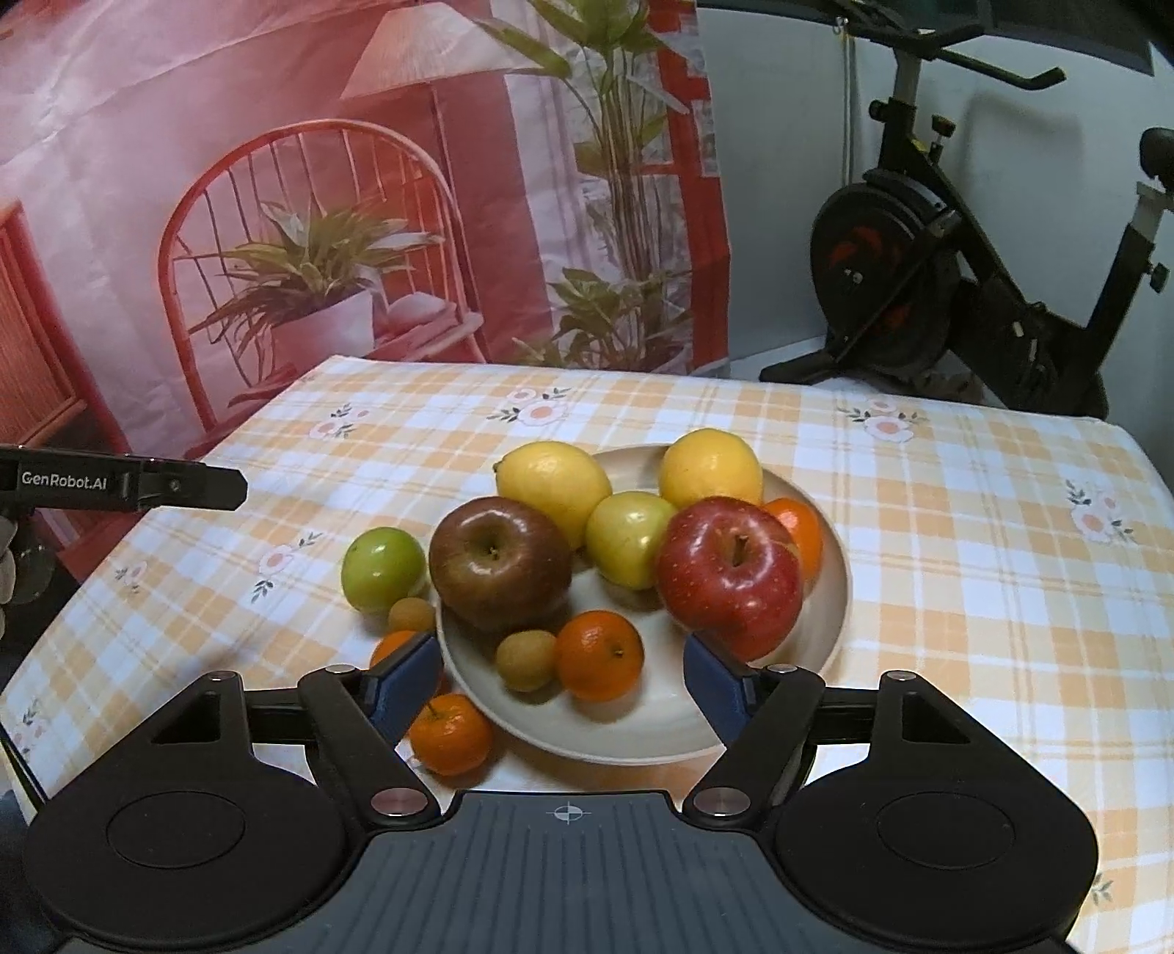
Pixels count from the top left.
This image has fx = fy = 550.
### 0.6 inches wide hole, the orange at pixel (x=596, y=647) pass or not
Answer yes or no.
no

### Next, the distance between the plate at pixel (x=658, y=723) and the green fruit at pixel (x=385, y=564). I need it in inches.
about 6.0 inches

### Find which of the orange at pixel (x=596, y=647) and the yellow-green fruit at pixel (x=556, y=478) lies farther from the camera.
the yellow-green fruit

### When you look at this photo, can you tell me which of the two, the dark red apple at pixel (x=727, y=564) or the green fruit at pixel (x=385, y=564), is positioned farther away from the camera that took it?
the green fruit

